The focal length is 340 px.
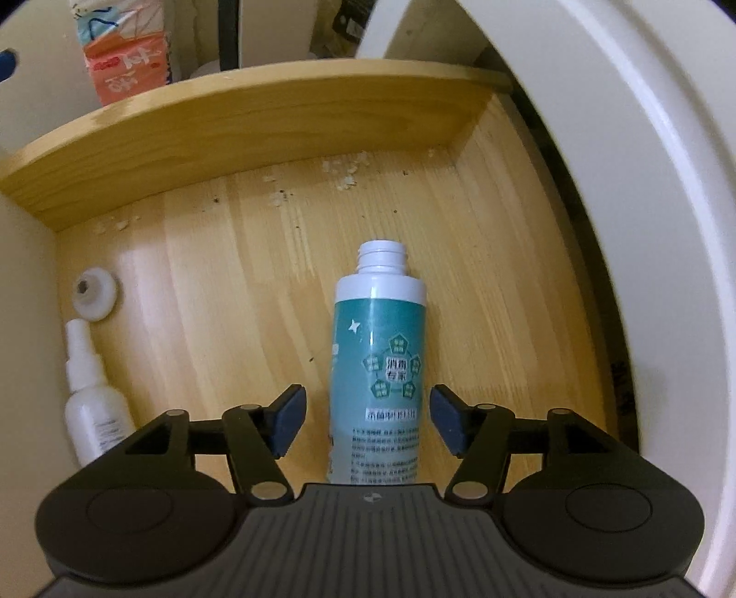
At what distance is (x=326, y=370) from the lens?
0.201 meters

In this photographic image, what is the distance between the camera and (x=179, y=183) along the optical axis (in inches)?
7.05

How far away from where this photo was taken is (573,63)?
0.066m

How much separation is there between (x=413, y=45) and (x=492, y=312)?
7.18 inches

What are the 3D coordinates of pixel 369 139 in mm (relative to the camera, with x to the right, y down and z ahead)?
(1, -116, 207)

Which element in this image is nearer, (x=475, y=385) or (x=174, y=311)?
(x=174, y=311)

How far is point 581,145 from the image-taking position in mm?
81

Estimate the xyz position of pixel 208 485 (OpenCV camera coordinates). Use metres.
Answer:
(-0.030, 0.033, 0.054)

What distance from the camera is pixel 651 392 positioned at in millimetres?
74

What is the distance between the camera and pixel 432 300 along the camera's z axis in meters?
0.223

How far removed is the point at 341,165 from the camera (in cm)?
21.7

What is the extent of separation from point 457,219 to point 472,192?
2.5 cm

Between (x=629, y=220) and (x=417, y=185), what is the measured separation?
17.6 centimetres

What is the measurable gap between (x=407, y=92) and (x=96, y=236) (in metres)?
0.212

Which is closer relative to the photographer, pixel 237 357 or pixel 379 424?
pixel 379 424

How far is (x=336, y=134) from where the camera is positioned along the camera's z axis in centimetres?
19.2

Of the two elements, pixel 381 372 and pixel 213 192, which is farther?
pixel 213 192

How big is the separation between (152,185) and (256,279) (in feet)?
0.301

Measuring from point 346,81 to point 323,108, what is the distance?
0.023 meters

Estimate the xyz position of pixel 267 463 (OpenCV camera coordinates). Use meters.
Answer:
(-0.021, 0.032, 0.066)

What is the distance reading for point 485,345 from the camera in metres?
0.223
